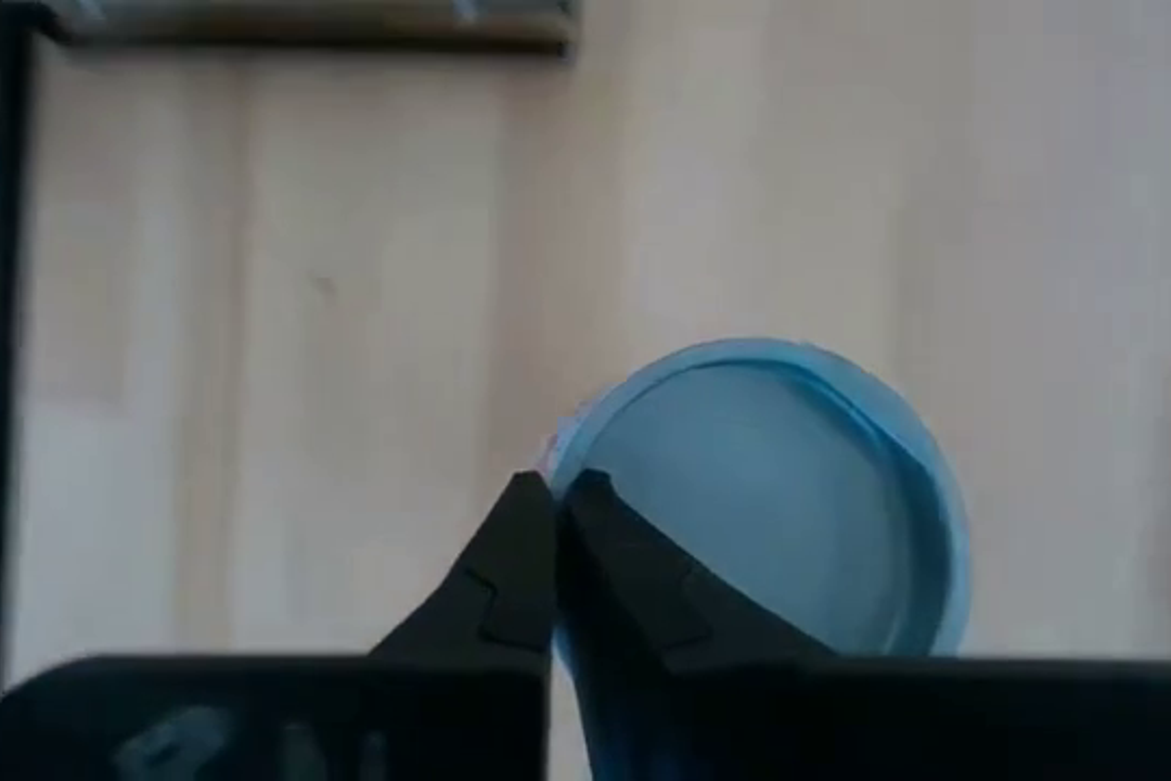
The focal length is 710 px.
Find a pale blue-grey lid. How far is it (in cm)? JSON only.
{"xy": [770, 454], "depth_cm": 11.3}
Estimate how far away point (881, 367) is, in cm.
24.9
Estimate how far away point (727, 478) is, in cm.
11.3
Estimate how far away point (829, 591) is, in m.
0.110
